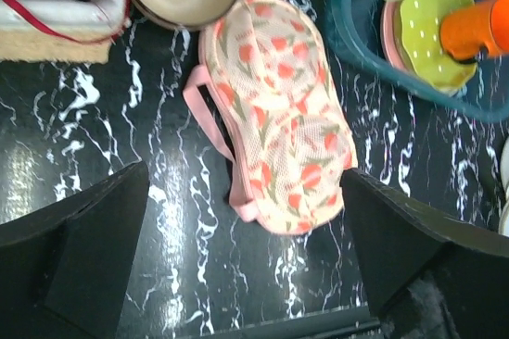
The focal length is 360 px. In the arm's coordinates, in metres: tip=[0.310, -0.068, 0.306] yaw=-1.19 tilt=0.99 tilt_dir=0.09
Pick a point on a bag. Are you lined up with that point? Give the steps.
Bag: at (263, 69)
Spot straight below the gripper: (145, 153)
Offset right in the picture ≈ 0.123 m
Offset up in the picture ≈ 0.100 m
Picture right, in the arm's axes = (cos(yaw), sin(yaw)) = (cos(-1.19), sin(-1.19)) = (0.372, -0.928)
Picture up, in the arm's axes = (-sin(yaw), cos(yaw)) = (0.928, 0.372)
Move = offset right × picture right + offset up × picture up = 0.123 × (0.372, -0.928) + 0.100 × (0.928, 0.372) = (0.139, -0.077) m
Goal = tip + move = (0.310, -0.068) + (0.139, -0.077) = (0.449, -0.145) m
Distance to move = √(0.139² + (-0.077)²) = 0.159 m
Lined up (within 0.02 m)? 0.159 ≥ 0.02, so no
